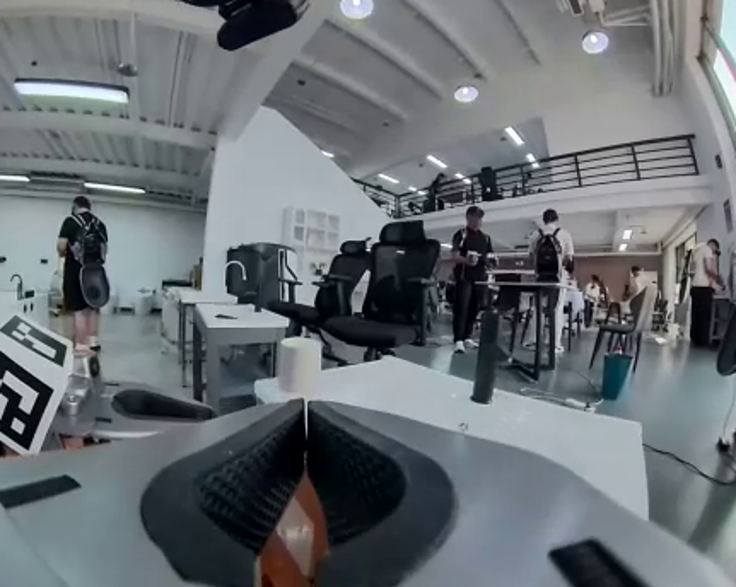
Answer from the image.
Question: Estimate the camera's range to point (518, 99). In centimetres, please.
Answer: roughly 525.4 cm

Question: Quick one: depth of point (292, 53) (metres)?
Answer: roughly 1.395 m

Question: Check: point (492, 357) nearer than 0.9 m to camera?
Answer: yes

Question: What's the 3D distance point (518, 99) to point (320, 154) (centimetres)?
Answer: roughly 530.9 cm

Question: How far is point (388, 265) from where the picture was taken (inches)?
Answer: roughly 74.8 in

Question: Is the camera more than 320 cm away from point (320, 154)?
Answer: yes

